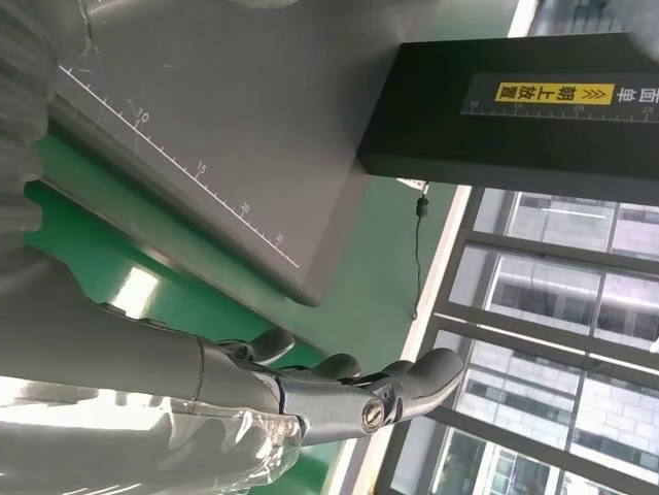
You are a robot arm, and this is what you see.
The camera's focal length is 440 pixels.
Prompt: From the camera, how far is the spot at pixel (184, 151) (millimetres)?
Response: 282 mm, roughly.

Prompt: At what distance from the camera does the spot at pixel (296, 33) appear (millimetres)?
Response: That's 353 mm.

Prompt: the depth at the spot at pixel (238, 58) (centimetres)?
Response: I'd estimate 30.8 cm.

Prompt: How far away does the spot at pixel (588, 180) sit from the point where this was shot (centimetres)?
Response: I'd say 36.0 cm.

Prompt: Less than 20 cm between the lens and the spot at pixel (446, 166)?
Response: No.

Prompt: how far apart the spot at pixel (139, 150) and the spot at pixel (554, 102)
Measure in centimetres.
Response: Somewhere around 35.3 cm.

